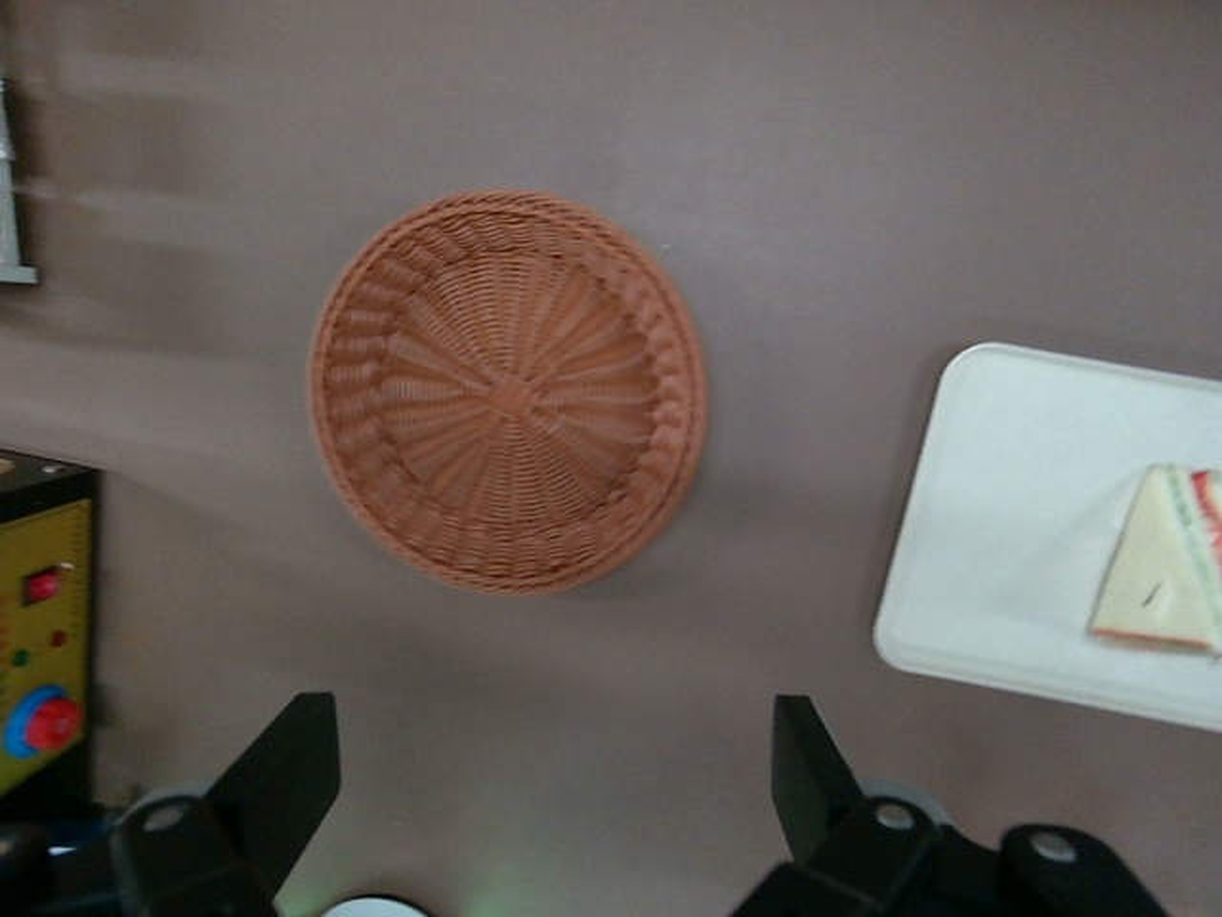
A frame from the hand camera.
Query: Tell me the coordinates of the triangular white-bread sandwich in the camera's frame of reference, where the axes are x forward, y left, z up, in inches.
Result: (22.6, -16.7, -3.9)
